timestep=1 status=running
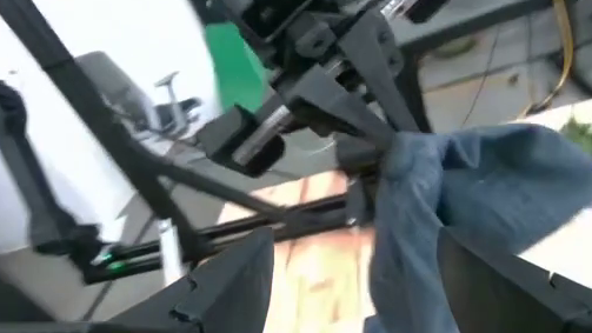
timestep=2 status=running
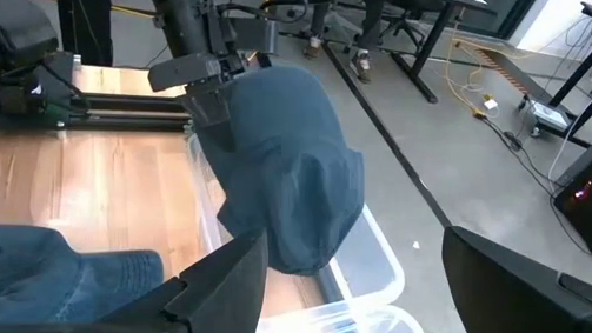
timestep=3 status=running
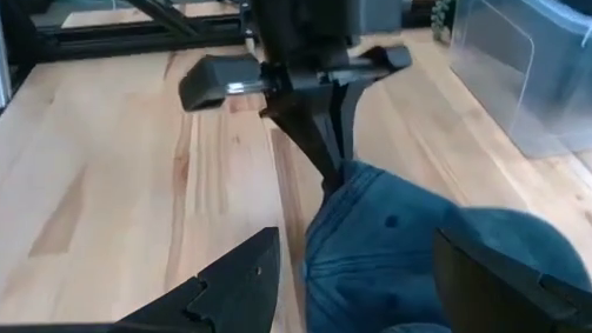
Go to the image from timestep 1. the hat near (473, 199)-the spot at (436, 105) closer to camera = the hat near (473, 199)
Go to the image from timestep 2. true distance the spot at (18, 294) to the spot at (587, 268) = 2.6 m
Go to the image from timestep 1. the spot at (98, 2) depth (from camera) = 2.8 m
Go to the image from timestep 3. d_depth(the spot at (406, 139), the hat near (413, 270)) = 0.2 m
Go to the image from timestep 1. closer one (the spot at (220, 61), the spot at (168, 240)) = the spot at (168, 240)
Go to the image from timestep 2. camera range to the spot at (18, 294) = 0.3 m
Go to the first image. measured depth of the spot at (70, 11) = 2.7 m
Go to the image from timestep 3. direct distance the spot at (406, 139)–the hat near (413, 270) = 0.2 m
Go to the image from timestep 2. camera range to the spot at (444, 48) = 4.0 m
